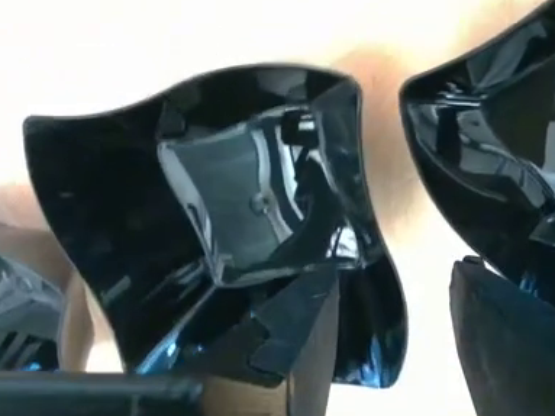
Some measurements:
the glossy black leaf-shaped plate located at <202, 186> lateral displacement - 49 mm to the left
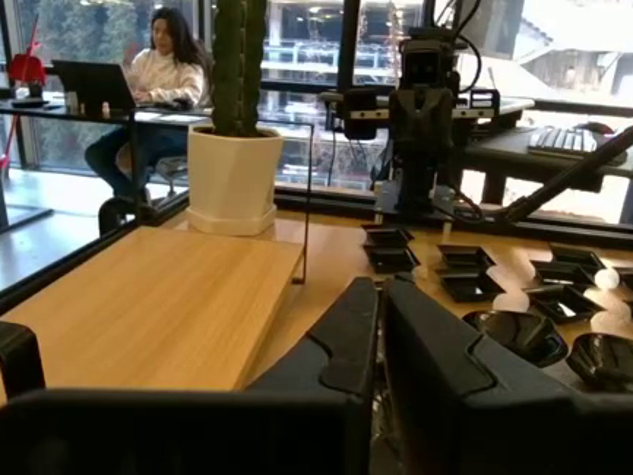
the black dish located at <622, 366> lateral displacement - 248 mm to the right
